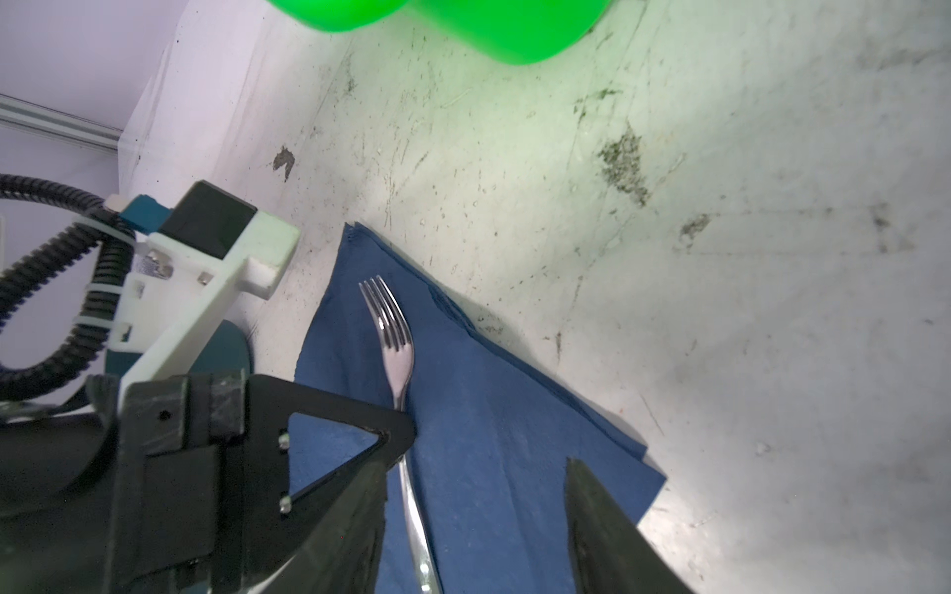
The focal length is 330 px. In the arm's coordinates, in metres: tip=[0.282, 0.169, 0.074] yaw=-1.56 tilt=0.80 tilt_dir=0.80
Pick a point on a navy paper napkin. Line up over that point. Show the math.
Navy paper napkin: at (503, 425)
Where the gripper would land: (541, 425)
Offset right in the image ≈ -0.017 m
Offset up in the image ≈ -0.003 m
Image right, in the arm's axes = (cos(yaw), sin(yaw)) = (cos(-1.56), sin(-1.56)) = (0.011, -1.000)
Image up, in the arm's axes = (-sin(yaw), cos(yaw)) = (1.000, 0.011)
Move = offset right * image right + offset up * image up = -0.017 * (0.011, -1.000) + (-0.003) * (1.000, 0.011) = (-0.003, 0.017) m
New position = tip + move = (0.282, 0.169) + (-0.003, 0.017) = (0.279, 0.186) m
Length of the move = sqrt((-0.003)^2 + 0.017^2) = 0.017 m
Lined up to begin with (within 0.02 m)? 0.017 < 0.02, so yes
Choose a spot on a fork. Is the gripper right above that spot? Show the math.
Fork: at (391, 324)
Where the gripper would land: (541, 425)
Offset right in the image ≈ -0.090 m
Offset up in the image ≈ 0.036 m
Image right, in the arm's axes = (cos(yaw), sin(yaw)) = (cos(-1.56), sin(-1.56)) = (0.011, -1.000)
Image up, in the arm's axes = (-sin(yaw), cos(yaw)) = (1.000, 0.011)
Move = offset right * image right + offset up * image up = -0.090 * (0.011, -1.000) + 0.036 * (1.000, 0.011) = (0.035, 0.090) m
New position = tip + move = (0.282, 0.169) + (0.035, 0.090) = (0.317, 0.259) m
Length of the move = sqrt(0.035^2 + 0.090^2) = 0.097 m
Lined up (within 0.02 m)? 0.097 >= 0.02, so no
